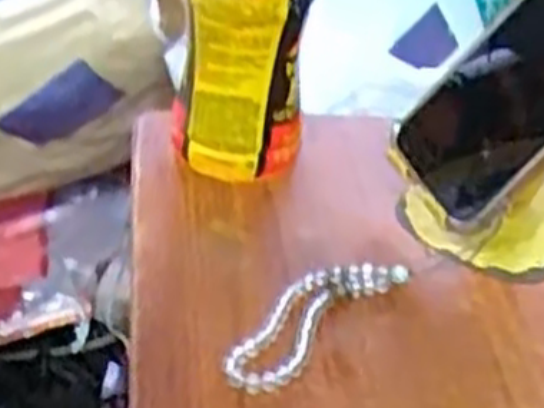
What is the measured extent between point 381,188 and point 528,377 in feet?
0.428

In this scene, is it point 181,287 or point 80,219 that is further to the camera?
point 80,219

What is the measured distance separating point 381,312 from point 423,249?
49mm

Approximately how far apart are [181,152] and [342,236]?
0.098m

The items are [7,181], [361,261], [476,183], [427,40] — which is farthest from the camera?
[427,40]

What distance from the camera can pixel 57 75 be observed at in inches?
29.43

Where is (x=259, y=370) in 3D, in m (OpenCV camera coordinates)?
(-0.005, 0.068, 0.437)

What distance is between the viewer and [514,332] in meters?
0.480

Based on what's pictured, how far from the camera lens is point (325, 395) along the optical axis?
17.16 inches

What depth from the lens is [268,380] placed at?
0.435 metres

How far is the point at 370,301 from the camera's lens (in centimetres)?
48.6

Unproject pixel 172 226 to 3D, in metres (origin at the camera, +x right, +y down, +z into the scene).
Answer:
(-0.050, 0.011, 0.523)

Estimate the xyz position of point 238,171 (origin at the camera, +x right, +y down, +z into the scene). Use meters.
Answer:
(-0.018, -0.017, 0.545)

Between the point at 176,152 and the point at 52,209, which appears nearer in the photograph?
the point at 176,152

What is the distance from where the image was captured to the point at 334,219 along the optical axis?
0.539 meters

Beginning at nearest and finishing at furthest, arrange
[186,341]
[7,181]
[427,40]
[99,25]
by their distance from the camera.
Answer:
[186,341]
[99,25]
[7,181]
[427,40]

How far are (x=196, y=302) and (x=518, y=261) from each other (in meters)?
0.162

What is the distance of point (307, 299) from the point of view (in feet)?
1.567

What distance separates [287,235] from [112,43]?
29.6 centimetres

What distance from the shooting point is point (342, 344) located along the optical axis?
45.8 centimetres

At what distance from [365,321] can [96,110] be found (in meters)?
0.349

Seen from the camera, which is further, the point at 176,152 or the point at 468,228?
the point at 176,152

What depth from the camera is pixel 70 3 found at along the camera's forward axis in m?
0.794
